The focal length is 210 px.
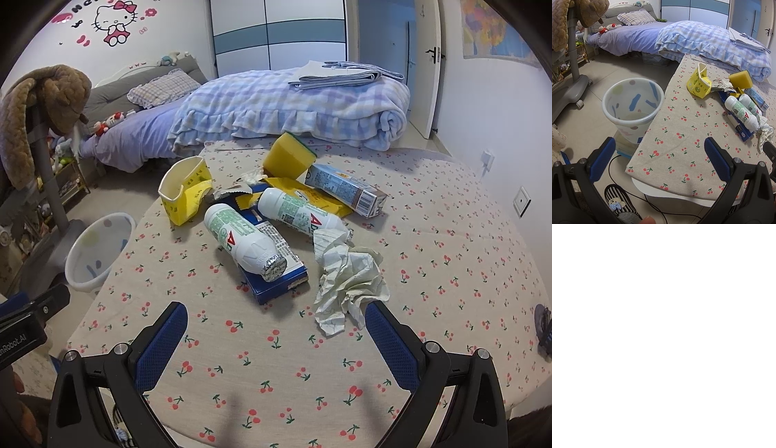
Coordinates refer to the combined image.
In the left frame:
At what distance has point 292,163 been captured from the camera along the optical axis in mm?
285

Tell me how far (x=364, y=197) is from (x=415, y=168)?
0.897 ft

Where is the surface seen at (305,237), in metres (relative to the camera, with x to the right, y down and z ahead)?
(0.035, -0.007, 0.269)

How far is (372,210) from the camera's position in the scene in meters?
0.256

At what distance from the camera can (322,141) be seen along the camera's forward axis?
1.473 feet

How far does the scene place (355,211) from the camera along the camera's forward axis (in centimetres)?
29.9

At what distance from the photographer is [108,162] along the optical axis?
3.186ft

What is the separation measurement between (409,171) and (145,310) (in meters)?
0.530

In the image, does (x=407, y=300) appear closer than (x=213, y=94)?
Yes

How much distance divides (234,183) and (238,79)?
40.0cm

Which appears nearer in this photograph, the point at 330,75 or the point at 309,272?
the point at 309,272

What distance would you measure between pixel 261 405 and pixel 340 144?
50.7 cm

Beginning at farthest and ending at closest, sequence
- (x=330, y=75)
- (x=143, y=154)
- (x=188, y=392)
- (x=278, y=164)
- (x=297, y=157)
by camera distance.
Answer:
(x=143, y=154)
(x=330, y=75)
(x=278, y=164)
(x=297, y=157)
(x=188, y=392)

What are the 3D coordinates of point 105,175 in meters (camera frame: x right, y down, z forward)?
(-1.521, -0.600, 1.349)

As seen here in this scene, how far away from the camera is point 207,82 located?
175.9cm

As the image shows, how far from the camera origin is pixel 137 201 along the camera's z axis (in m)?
0.942

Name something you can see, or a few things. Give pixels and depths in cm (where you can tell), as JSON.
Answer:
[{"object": "cherry-print table", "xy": [431, 248], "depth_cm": 23.9}, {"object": "yellow sponge", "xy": [289, 157], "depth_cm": 27.6}, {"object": "yellow wrapper", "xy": [310, 196]}, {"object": "crumpled paper", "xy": [348, 275], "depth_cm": 18.5}, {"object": "blue-grey carton", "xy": [344, 190], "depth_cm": 27.2}, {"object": "torn yellow cup", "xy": [184, 190]}]

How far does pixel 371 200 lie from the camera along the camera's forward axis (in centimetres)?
25.0
